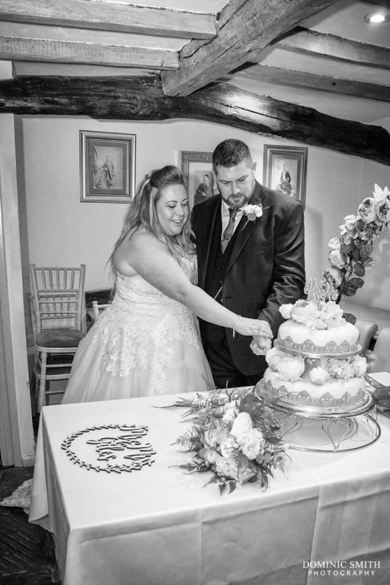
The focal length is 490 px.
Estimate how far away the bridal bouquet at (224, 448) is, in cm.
140.6
